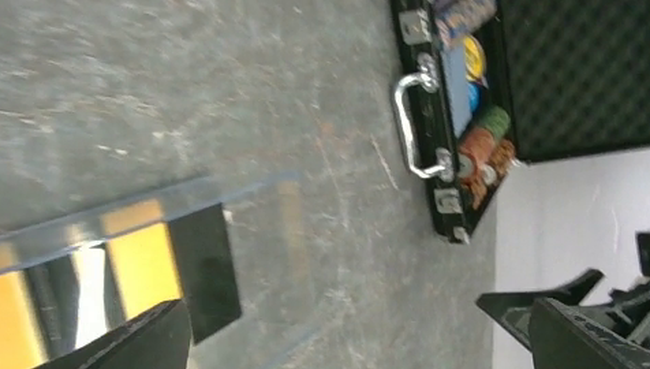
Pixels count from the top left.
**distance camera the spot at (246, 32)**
About 39.4 cm from the camera.

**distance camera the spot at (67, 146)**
About 28.4 cm from the camera.

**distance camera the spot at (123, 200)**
About 30.6 cm from the camera.

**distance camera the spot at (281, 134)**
About 42.3 cm from the camera.

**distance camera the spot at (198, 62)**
About 35.6 cm from the camera.

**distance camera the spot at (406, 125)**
About 58.3 cm from the camera.

